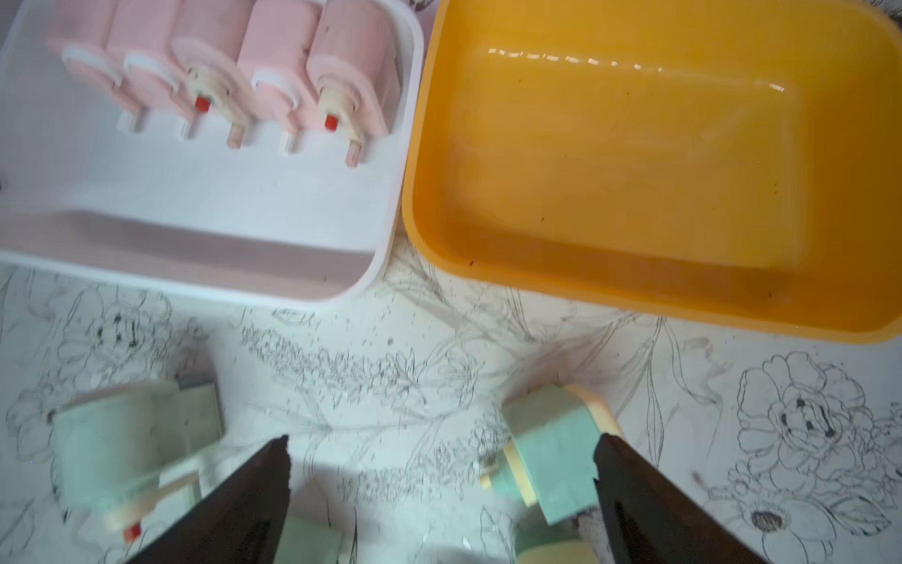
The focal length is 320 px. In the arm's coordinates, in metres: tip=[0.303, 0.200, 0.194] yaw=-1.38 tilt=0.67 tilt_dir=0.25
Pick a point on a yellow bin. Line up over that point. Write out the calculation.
Yellow bin: pixel (656, 155)
Where the gripper would land: (455, 385)
Error right in the picture ≈ 0.189 m
Error up in the picture ≈ 0.197 m
Picture right, in the arm's axes = (cos(yaw), sin(yaw)) = (cos(-1.38), sin(-1.38)) = (0.190, -0.982)
Picture up, in the arm's axes = (-sin(yaw), cos(yaw)) = (0.982, 0.190)
Move = error right × picture right + error up × picture up = 0.189 × (0.190, -0.982) + 0.197 × (0.982, 0.190) = (0.229, -0.148) m
Target = tip + move = (0.303, 0.200) + (0.229, -0.148) = (0.532, 0.052) m
Distance to move = √(0.229² + (-0.148)²) = 0.273 m
Lined up before the move (within 0.02 m)? 0.273 ≥ 0.02, so no
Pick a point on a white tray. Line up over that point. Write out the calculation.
White tray: pixel (249, 226)
Where the gripper would land: (455, 385)
Error right in the picture ≈ -0.201 m
Error up in the picture ≈ 0.137 m
Picture right, in the arm's axes = (cos(yaw), sin(yaw)) = (cos(-1.38), sin(-1.38)) = (0.190, -0.982)
Picture up, in the arm's axes = (-sin(yaw), cos(yaw)) = (0.982, 0.190)
Move = error right × picture right + error up × picture up = -0.201 × (0.190, -0.982) + 0.137 × (0.982, 0.190) = (0.096, 0.223) m
Target = tip + move = (0.303, 0.200) + (0.096, 0.223) = (0.399, 0.423) m
Distance to move = √(0.096² + 0.223²) = 0.243 m
Lined up before the move (within 0.02 m)? 0.243 ≥ 0.02, so no
